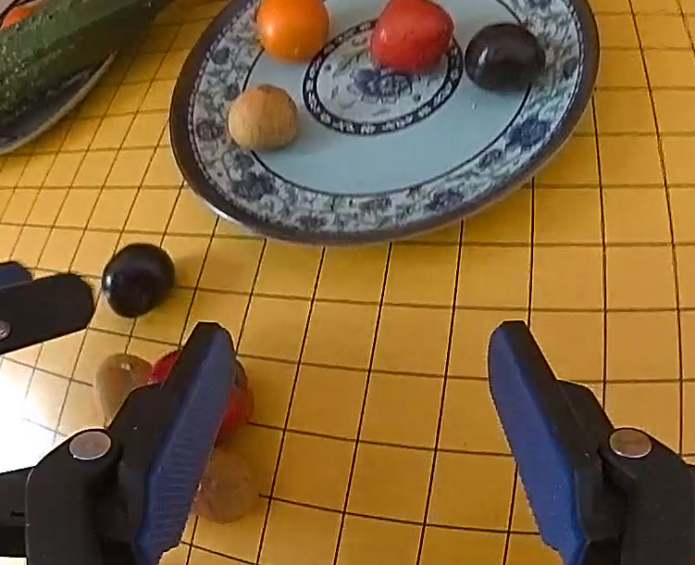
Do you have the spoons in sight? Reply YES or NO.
NO

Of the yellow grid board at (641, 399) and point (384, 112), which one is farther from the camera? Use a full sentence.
Of the pair point (384, 112) and the yellow grid board at (641, 399), the one farther out is point (384, 112).

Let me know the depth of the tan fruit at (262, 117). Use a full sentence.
The tan fruit at (262, 117) is at a depth of 0.202 m.

